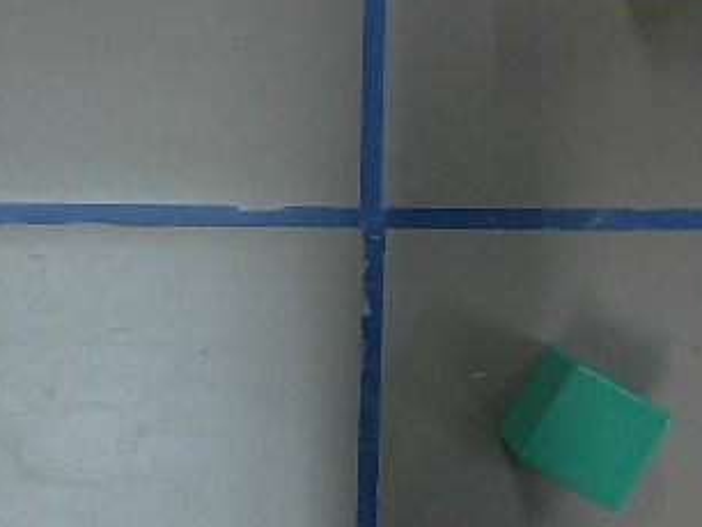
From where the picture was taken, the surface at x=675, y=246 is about 50.9 cm away.
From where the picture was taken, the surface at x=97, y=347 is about 49.1 cm away.
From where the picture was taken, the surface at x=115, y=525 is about 50.1 cm away.
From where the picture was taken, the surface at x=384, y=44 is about 48.7 cm away.
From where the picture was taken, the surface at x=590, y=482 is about 46.2 cm away.
